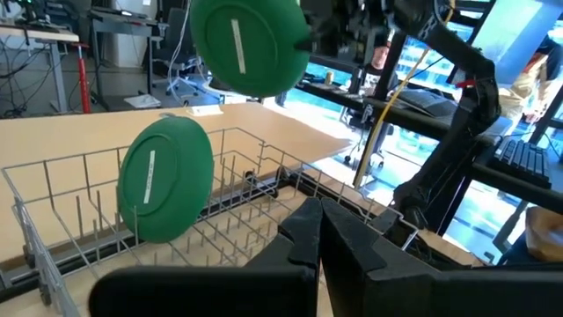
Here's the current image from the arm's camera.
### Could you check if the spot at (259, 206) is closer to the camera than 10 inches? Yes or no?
no

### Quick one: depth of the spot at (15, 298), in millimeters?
439 millimeters

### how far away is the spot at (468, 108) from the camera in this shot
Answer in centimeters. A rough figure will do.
58 centimeters

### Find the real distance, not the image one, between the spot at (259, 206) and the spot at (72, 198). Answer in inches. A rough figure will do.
18 inches

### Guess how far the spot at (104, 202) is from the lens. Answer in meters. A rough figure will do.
0.67 meters

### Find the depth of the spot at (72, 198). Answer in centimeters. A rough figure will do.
66 centimeters

